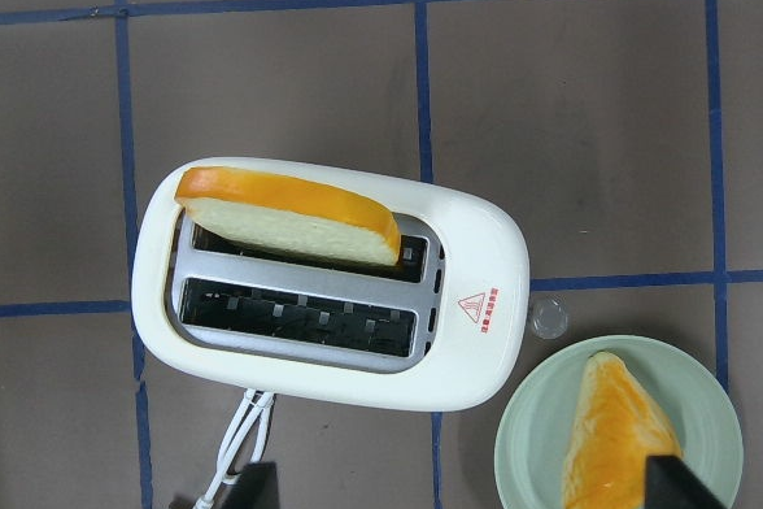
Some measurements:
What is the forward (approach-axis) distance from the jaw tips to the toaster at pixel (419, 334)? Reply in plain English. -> That'd be 17.8 cm.
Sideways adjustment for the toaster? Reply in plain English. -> Close to 0.8 cm to the left.
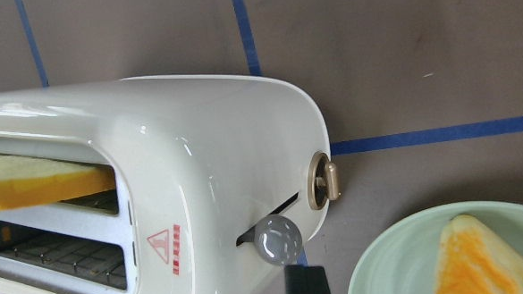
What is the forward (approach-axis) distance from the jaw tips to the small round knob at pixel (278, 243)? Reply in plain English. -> That'd be 2.9 cm.
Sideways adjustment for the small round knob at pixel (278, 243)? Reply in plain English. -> Close to 1.0 cm to the left.
